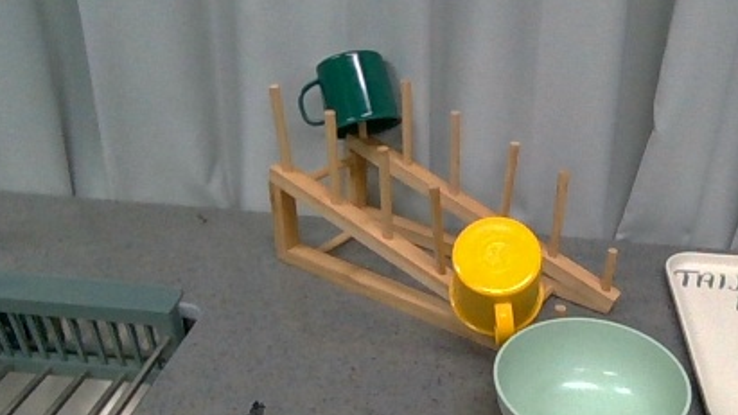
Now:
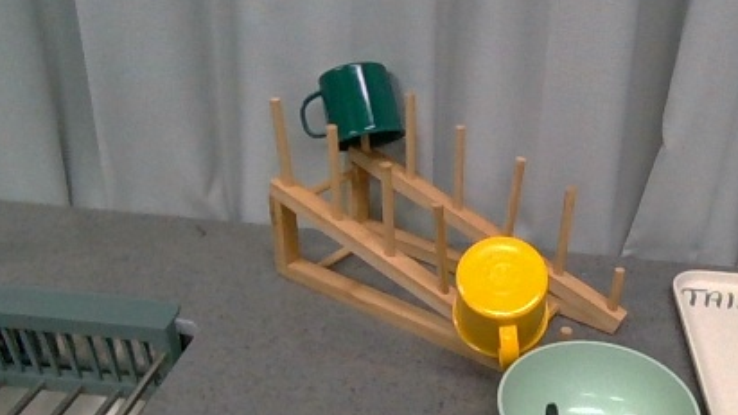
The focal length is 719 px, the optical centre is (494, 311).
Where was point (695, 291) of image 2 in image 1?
[688, 273]
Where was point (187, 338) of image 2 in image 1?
[190, 322]
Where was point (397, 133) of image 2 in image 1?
[394, 120]
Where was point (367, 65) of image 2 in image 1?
[363, 54]
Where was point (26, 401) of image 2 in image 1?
[32, 386]
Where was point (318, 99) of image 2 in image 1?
[316, 88]
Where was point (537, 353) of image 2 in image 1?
[532, 329]
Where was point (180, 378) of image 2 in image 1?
[184, 359]
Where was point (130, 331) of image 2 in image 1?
[134, 315]
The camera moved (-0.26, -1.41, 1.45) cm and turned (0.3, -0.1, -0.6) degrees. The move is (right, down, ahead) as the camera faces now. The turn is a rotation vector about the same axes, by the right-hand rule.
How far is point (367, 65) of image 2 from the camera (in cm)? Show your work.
Match in image 1: (363, 54)
Lens distortion: small
Without the rotation = (363, 54) rotated by (-0.3, 0.1, 0.6) degrees = (367, 57)
Parallax in y = 57 - 65 = -8 px, too small to triangulate
Depth by eye: about 66.1 cm
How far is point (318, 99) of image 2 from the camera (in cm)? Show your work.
Match in image 1: (316, 88)
Lens distortion: small
Without the rotation = (316, 88) rotated by (-0.3, 0.1, 0.6) degrees = (320, 90)
Parallax in y = 90 - 99 = -9 px, too small to triangulate
Depth by eye: about 70.9 cm
